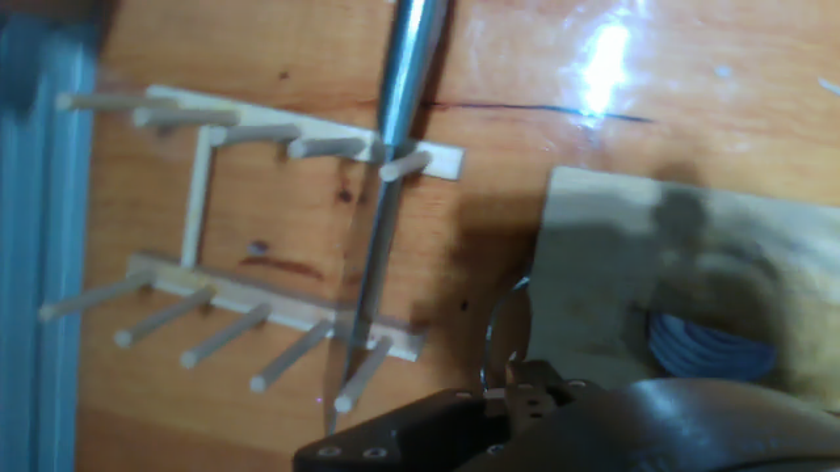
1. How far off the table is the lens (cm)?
37.8 centimeters
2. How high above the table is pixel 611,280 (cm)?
1.5 centimeters
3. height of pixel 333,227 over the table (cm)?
0.0 centimeters
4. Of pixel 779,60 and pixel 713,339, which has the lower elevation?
Pixel 779,60
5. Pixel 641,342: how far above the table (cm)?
1.5 centimeters
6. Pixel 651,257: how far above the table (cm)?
1.5 centimeters
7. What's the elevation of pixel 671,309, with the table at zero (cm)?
1.5 centimeters
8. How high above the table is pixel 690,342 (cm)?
2.8 centimeters
